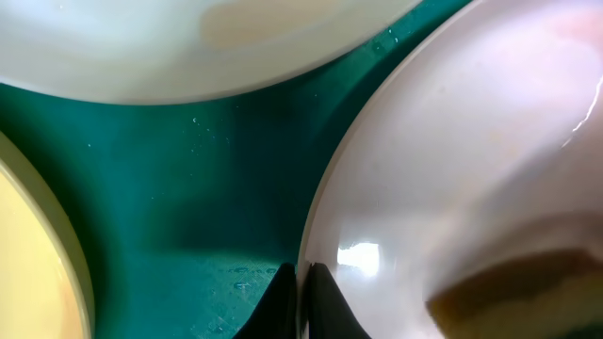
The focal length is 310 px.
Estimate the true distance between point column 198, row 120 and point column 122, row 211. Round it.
4 cm
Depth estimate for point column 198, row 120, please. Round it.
9 cm
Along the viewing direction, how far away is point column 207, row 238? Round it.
10 cm
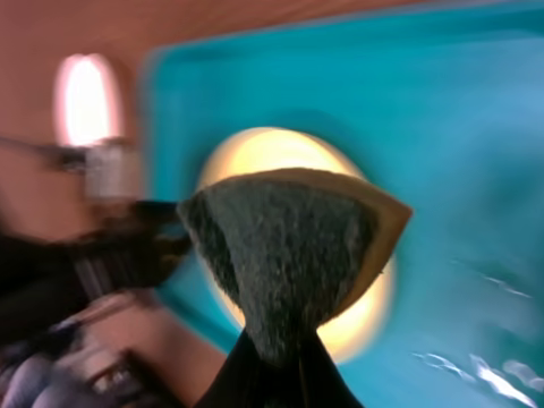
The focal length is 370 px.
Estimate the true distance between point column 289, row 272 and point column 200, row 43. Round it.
32 cm
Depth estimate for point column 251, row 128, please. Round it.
31 cm
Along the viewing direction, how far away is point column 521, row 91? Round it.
18 cm
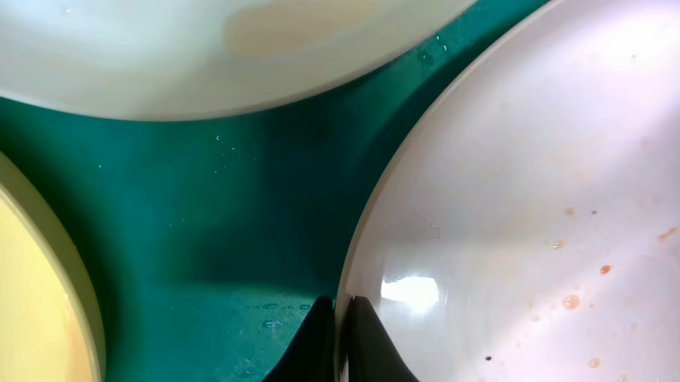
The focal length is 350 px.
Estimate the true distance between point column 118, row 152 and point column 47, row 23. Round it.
3 cm
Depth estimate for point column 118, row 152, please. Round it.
9 cm
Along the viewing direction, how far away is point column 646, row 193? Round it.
10 cm
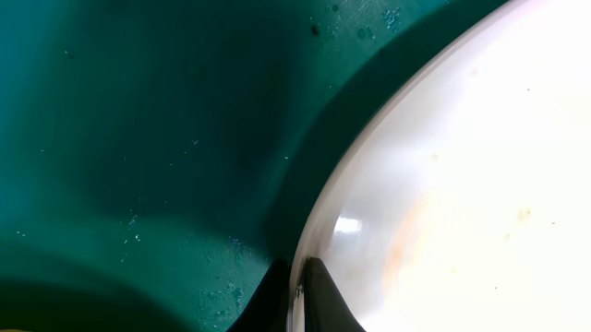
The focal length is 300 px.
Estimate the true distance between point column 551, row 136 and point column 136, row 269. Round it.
14 cm
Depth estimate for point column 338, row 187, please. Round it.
9 cm
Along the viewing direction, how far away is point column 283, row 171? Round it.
9 cm
